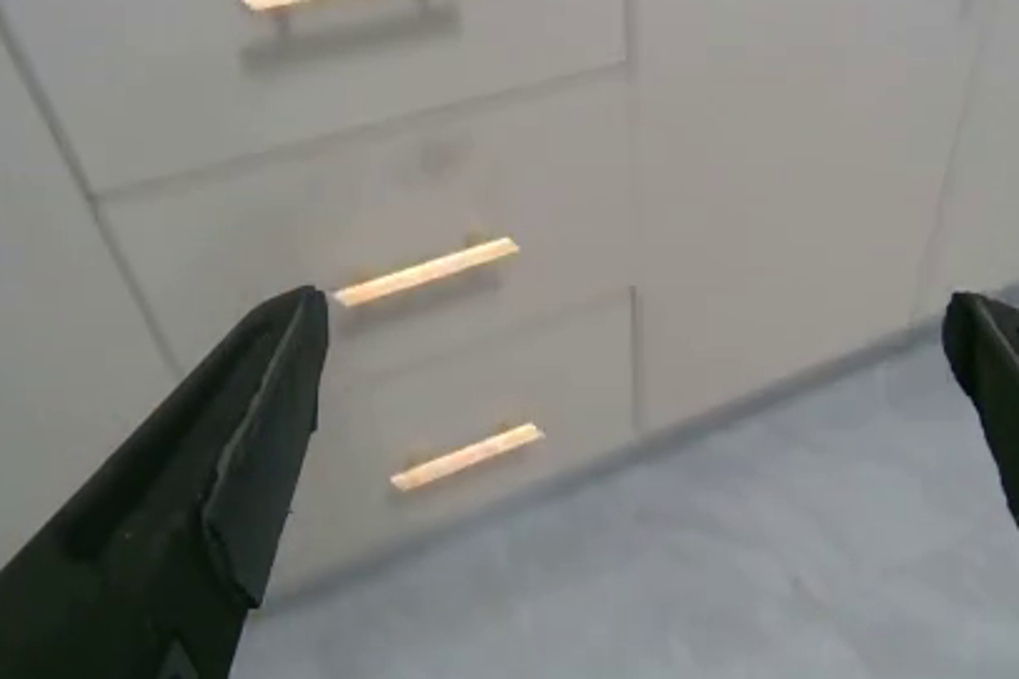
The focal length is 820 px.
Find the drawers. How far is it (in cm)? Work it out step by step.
Location: (359, 114)
Edges: (23, 36), (624, 36)
Apparent span = 624 − 23 = 601 px
Physical span ≈ 40.8 cm
Depth = focal length × physical span ÷ apparent span = 820 × 40.8 ÷ 601 = 55.7 cm
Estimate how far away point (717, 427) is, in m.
1.01
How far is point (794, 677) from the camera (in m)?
0.81
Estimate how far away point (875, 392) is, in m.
1.06
